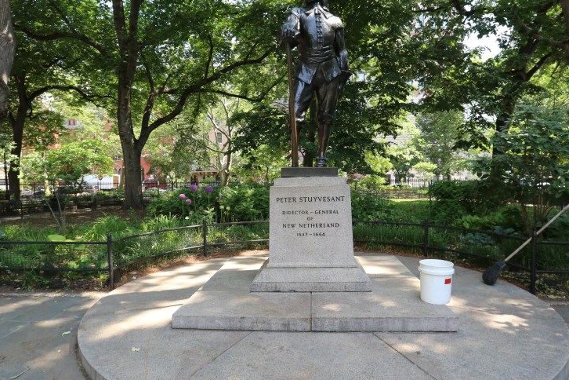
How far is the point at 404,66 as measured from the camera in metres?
14.8

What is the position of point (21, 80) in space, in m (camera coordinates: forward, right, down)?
(20.12, -13.99, -5.80)

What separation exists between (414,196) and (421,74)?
57.9ft

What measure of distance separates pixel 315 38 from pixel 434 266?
4.01 meters

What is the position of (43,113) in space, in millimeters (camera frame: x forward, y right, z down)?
(26434, -16874, -5332)

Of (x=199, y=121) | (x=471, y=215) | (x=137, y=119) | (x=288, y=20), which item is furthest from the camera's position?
(x=199, y=121)

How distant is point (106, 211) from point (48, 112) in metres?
13.1

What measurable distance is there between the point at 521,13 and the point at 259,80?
12.2m

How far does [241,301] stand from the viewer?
495cm

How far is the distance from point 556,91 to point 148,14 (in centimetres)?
2016

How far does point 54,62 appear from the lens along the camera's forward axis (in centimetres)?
1947

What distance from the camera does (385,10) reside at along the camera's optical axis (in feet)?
46.3

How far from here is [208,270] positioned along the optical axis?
25.2 ft

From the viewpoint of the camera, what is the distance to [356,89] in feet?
47.8

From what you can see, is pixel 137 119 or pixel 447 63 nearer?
pixel 447 63

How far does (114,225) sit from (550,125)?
10.00 metres

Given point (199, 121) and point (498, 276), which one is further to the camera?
point (199, 121)

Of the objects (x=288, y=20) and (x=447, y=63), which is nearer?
(x=288, y=20)

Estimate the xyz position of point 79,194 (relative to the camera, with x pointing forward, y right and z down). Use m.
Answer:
(25.52, -13.93, 0.31)

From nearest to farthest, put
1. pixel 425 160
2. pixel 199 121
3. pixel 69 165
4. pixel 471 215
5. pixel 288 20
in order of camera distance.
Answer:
pixel 288 20 < pixel 471 215 < pixel 69 165 < pixel 199 121 < pixel 425 160

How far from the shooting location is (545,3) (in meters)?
12.6

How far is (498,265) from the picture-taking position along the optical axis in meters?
6.29

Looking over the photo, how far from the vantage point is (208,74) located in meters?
20.3
